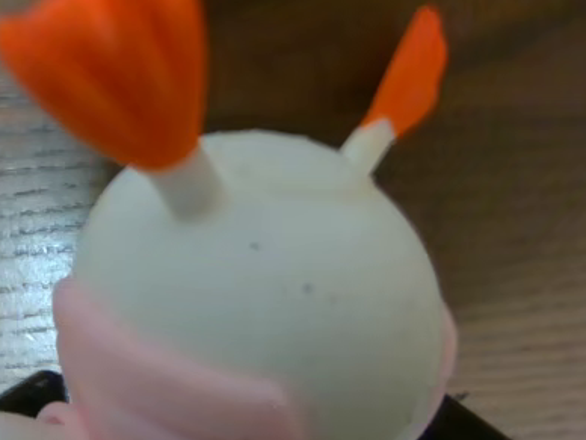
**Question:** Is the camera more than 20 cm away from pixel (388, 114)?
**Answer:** Nope

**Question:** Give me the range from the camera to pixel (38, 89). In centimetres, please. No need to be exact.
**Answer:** 8 cm

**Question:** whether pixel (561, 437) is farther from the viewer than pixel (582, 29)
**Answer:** Yep

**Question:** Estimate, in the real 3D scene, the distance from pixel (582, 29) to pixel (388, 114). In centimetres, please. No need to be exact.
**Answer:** 3 cm

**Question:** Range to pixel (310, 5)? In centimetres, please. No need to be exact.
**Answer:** 8 cm

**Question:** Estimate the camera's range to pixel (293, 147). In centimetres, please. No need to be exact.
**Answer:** 8 cm

